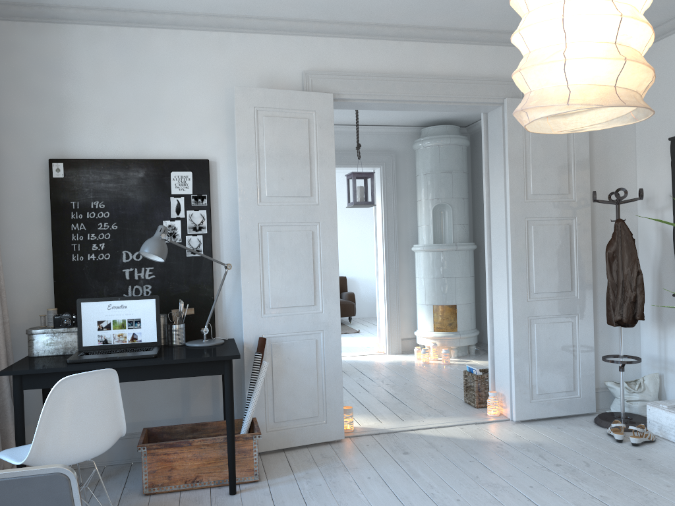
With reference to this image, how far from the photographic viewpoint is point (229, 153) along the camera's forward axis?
151 inches

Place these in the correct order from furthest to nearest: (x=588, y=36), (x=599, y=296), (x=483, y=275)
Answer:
(x=483, y=275)
(x=599, y=296)
(x=588, y=36)

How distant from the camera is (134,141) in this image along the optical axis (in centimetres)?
370

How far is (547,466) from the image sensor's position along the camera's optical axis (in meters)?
3.39

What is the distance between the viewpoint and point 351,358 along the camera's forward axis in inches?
277

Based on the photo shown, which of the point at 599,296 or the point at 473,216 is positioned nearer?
the point at 599,296

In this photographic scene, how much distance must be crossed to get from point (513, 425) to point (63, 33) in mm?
3958

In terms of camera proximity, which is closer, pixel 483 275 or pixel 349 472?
pixel 349 472

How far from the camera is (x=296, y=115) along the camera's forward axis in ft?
12.5

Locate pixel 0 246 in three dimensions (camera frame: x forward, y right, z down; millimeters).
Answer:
(3407, -1965, -99)

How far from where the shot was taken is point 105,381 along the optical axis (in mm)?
2512

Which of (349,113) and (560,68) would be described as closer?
(560,68)

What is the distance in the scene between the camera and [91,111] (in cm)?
364

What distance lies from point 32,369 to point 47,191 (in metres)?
1.24

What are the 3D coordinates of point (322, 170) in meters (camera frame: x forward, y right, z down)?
(3.88, -0.10, -0.62)

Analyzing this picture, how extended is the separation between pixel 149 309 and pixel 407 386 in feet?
9.53

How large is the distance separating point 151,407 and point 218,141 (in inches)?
69.6

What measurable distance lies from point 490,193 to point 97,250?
2.86 metres

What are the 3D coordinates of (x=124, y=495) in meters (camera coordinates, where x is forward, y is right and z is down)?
(3.19, -1.16, 1.26)

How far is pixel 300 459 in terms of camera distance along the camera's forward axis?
143 inches

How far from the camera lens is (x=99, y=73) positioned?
12.0 ft

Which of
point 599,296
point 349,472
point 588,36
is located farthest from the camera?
point 599,296

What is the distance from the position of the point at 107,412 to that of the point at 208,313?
4.13 ft
